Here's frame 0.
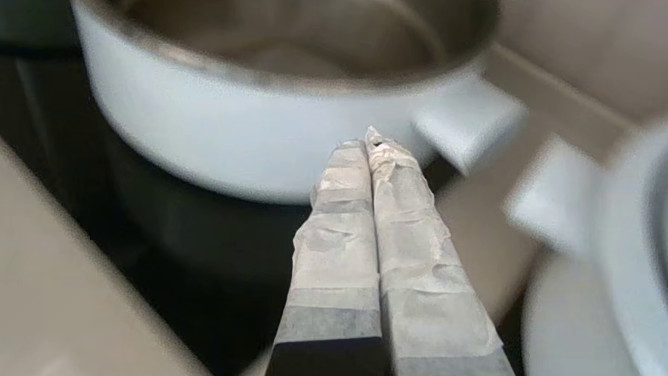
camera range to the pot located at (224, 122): 27cm
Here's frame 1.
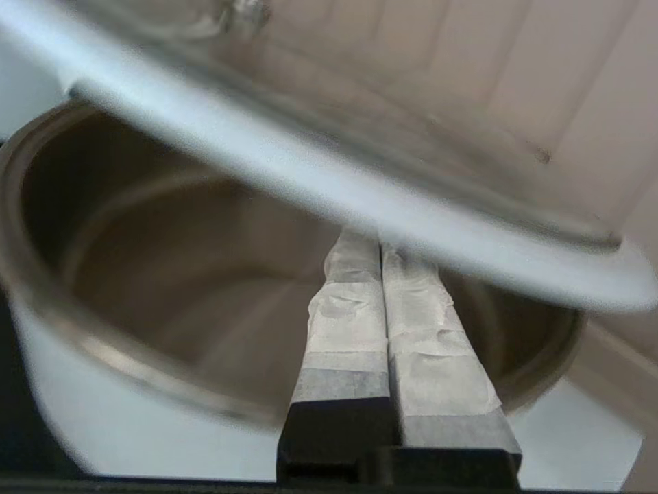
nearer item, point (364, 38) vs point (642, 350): Point (642, 350)
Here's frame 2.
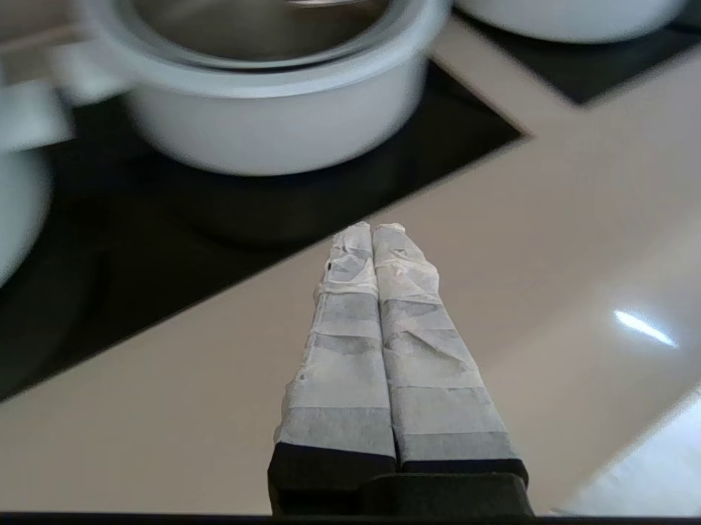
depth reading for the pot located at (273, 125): 41cm
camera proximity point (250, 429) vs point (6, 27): Point (250, 429)
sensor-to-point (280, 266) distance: 41cm
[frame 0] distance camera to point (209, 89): 26cm
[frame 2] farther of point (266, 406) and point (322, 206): Point (322, 206)
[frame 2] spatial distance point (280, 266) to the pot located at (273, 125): 12cm
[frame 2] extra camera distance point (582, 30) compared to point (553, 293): 17cm
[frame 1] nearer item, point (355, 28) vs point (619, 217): Point (619, 217)
